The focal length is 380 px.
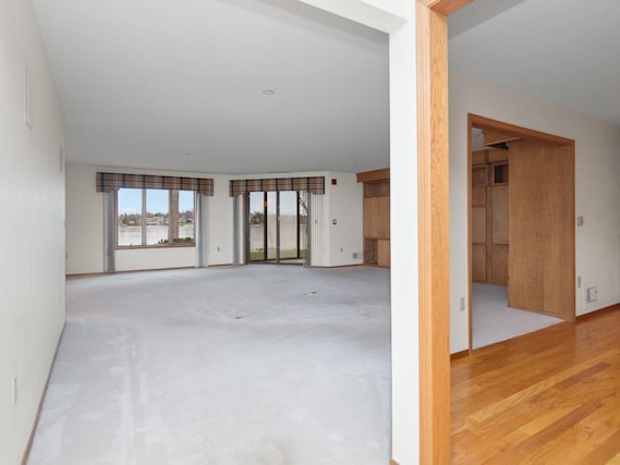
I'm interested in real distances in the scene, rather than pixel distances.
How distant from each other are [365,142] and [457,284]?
10.4 ft

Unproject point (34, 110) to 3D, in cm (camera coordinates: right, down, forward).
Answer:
(-156, -69, 217)

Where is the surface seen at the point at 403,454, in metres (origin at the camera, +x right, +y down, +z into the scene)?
(0.40, 0.95, 1.62)

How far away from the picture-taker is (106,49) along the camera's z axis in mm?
2610

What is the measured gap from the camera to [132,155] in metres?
6.52

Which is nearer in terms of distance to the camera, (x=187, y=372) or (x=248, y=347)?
(x=187, y=372)

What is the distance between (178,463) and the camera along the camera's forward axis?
1.69 meters

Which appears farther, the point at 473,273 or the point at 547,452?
the point at 473,273

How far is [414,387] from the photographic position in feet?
5.13

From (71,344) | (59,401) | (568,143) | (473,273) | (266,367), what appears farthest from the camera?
(473,273)

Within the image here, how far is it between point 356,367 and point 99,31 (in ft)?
9.16

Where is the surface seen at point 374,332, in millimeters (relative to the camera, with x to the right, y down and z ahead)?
(612, 953, 3621)

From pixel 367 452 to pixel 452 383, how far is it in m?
0.99

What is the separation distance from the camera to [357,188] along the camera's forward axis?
9.13 m

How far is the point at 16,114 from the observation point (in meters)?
1.70

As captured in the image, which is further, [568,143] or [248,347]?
[568,143]

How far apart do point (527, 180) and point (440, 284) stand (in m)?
3.49

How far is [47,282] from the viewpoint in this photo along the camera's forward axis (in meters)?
2.63

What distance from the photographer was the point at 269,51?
2.63 meters

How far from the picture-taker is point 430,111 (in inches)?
59.3

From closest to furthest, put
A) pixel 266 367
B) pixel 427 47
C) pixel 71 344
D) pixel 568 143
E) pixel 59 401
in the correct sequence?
1. pixel 427 47
2. pixel 59 401
3. pixel 266 367
4. pixel 71 344
5. pixel 568 143

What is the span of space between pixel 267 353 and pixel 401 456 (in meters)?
1.61

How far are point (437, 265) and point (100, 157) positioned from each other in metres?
6.82
